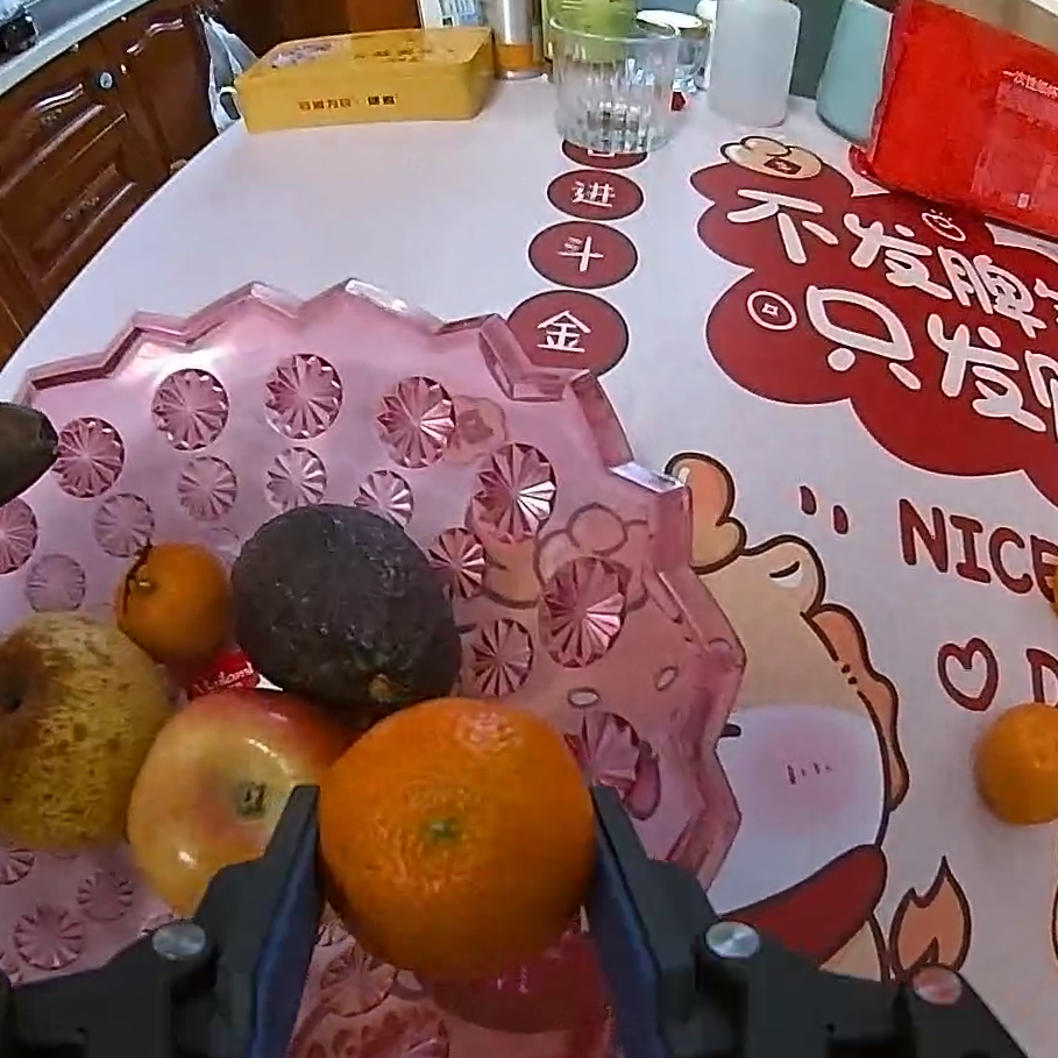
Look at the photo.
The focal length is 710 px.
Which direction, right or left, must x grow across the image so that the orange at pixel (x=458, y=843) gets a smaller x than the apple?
left
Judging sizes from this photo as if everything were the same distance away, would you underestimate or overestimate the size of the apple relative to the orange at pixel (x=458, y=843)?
underestimate
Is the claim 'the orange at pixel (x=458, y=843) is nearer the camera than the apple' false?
no
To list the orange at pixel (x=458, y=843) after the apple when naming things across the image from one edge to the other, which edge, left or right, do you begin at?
left
